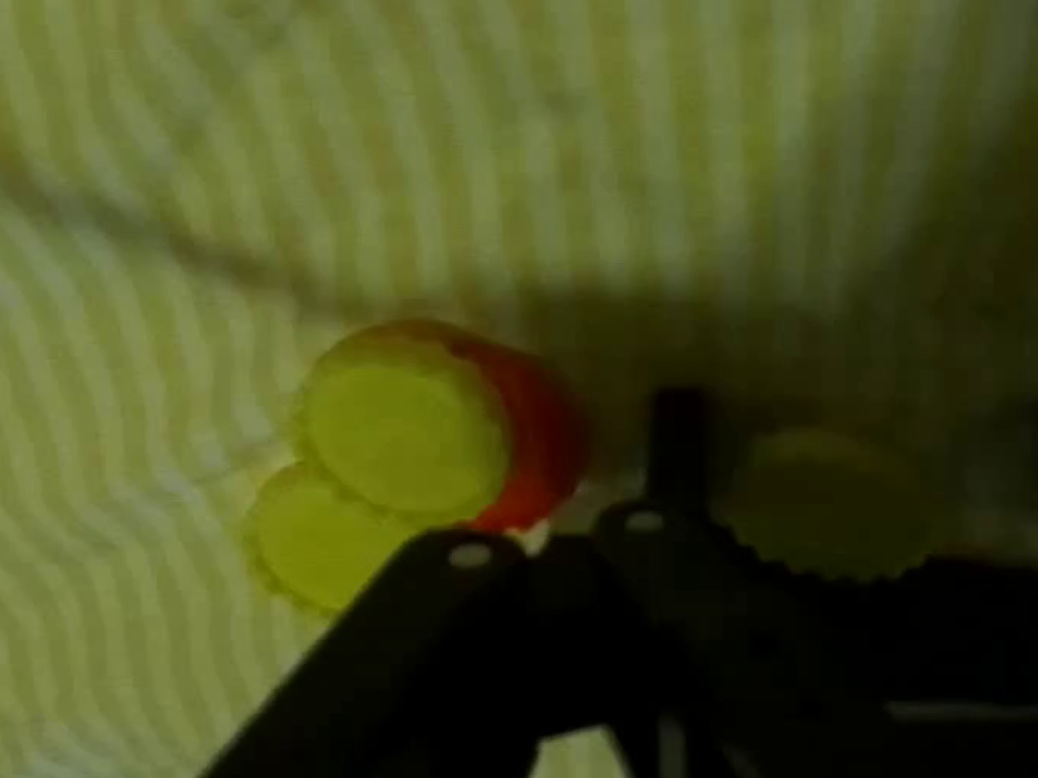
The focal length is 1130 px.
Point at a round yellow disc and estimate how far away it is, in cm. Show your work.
Position in the image: (829, 508)
Edges: (734, 467), (943, 549)
Size in pixels = √((943 - 734)² + (549 - 467)²) = 225 px
Real size ≈ 3.4 cm
Distance from the camera = focal length × real size / size in pixels = 1130 × 3.4 / 225 = 17.1 cm
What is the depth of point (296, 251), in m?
0.151
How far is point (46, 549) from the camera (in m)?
0.187
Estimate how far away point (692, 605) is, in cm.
10.2
